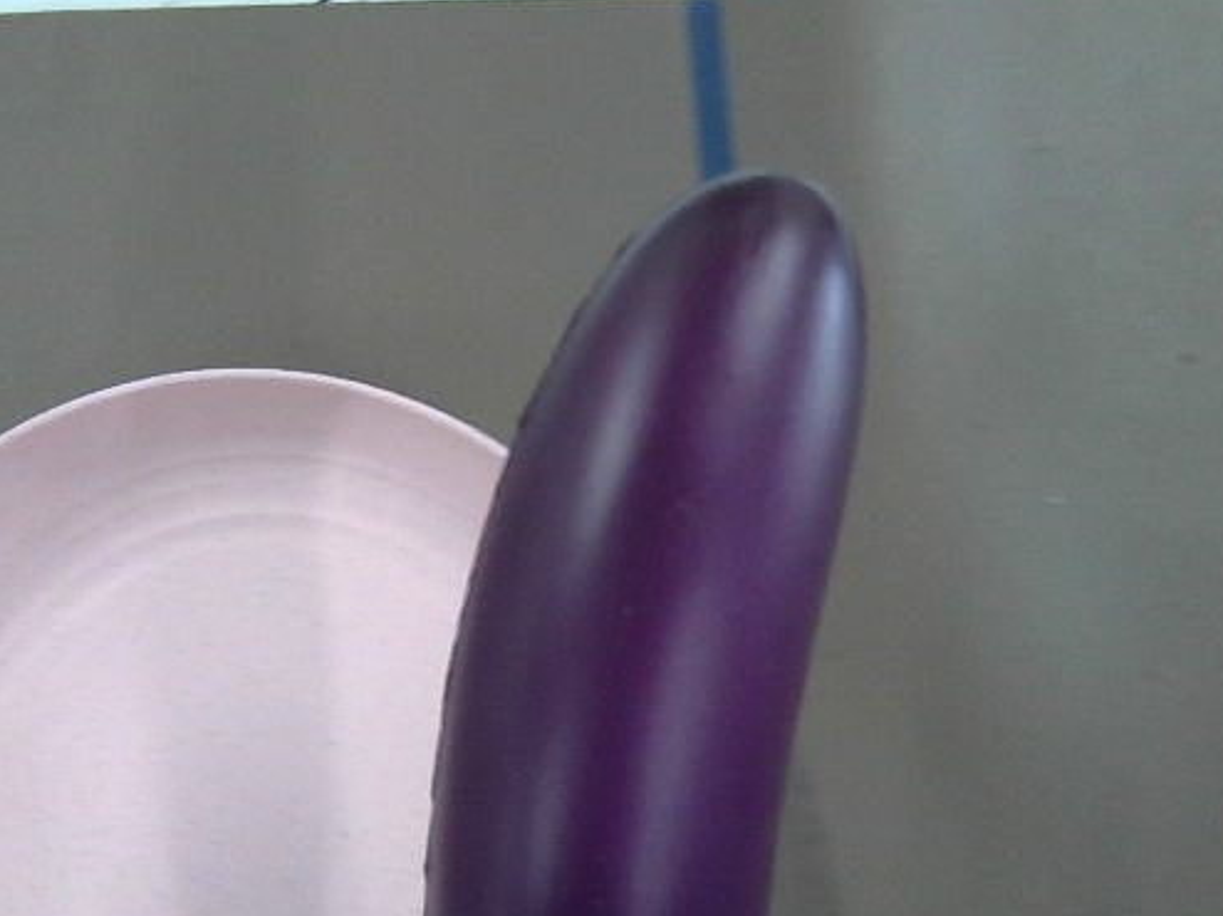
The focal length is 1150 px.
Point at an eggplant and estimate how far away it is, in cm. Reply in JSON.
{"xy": [654, 679], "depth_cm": 11.4}
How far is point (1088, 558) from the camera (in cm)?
31.6
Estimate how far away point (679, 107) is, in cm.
35.3
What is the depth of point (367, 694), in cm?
30.3
